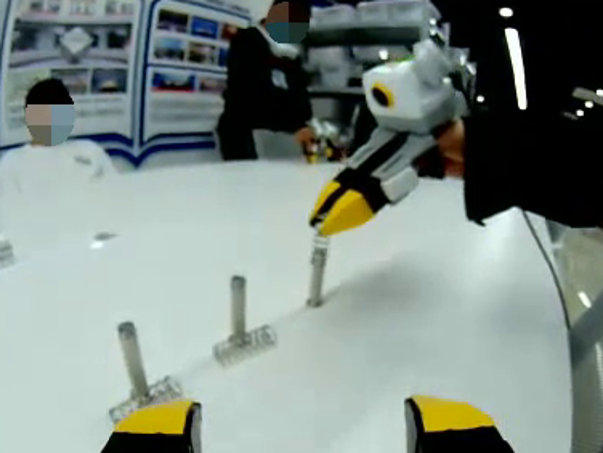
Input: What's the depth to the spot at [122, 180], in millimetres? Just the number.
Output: 873
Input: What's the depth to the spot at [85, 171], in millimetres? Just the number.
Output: 1101
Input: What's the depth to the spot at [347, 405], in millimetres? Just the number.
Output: 204
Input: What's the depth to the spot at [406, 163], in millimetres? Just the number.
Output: 278
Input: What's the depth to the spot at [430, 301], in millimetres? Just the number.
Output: 354
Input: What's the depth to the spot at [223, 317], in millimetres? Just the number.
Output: 296
